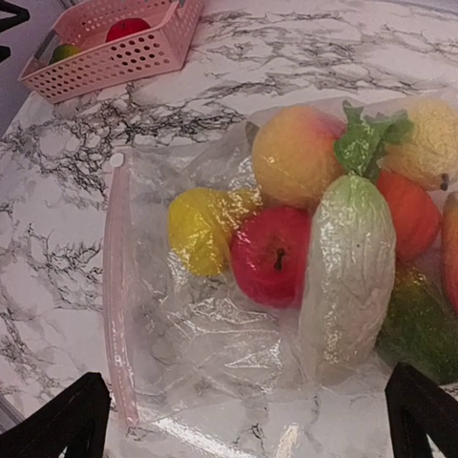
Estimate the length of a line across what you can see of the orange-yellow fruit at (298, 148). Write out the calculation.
Physical size ≈ 6.9 cm
Edges: (297, 207), (299, 106)
Size in the image = √((299 - 297)² + (207 - 106)²) = 101 px
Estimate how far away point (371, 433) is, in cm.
21.0
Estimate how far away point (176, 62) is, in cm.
40.6
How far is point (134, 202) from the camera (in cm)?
35.3
